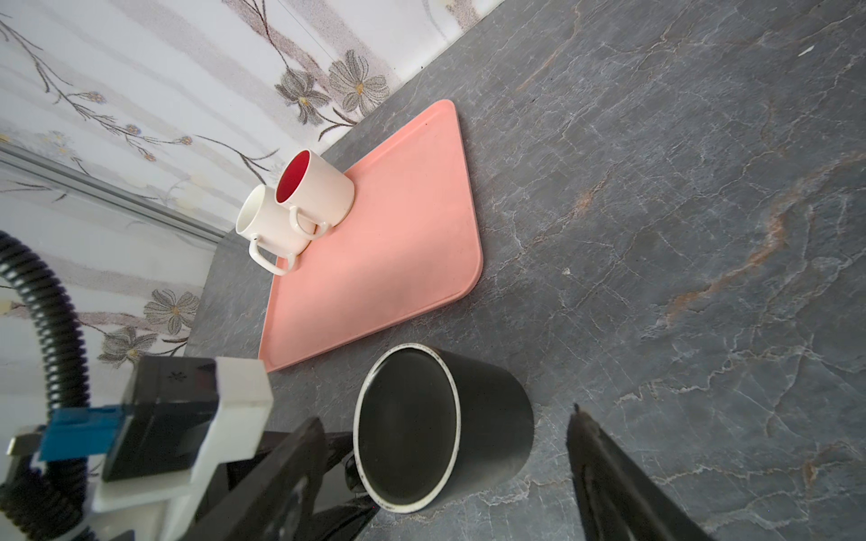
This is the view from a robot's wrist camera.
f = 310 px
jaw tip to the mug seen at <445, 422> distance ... 3.0 inches
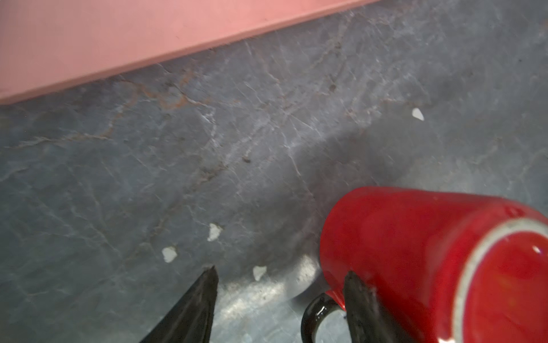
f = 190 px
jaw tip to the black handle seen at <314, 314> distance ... 2.3 inches
